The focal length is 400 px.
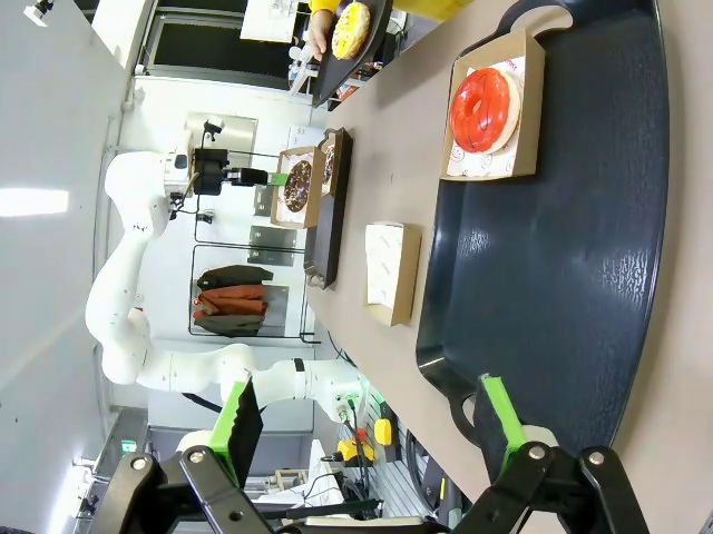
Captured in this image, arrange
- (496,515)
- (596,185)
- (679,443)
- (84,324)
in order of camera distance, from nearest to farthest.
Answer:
(496,515), (679,443), (596,185), (84,324)

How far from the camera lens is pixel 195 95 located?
3856 mm

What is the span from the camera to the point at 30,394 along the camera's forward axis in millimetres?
2163

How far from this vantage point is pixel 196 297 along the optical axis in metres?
4.117

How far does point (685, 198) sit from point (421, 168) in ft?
1.324

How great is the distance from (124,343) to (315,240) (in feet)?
1.919

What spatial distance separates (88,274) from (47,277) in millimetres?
887

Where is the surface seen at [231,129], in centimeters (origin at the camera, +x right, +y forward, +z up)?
(-135.9, 403.0, 158.8)

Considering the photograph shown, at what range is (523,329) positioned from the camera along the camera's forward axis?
0.341 m

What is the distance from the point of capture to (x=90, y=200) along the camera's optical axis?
3.189m

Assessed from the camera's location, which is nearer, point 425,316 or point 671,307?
point 671,307

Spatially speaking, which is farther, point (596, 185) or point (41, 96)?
point (41, 96)

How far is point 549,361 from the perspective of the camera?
0.998ft

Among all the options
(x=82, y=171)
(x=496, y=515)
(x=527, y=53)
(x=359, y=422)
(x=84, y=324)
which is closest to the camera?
(x=496, y=515)

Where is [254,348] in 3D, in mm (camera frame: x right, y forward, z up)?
(-1150, 4393, -810)

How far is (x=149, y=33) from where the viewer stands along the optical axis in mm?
3587

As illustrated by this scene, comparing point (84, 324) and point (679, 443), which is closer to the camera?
point (679, 443)

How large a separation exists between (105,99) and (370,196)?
364.9 cm

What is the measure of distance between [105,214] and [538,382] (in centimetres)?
427.0

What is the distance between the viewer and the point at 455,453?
0.429m

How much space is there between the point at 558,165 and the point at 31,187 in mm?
3027

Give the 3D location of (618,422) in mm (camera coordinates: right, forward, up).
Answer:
(177, 221, -99)

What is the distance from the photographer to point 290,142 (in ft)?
13.976
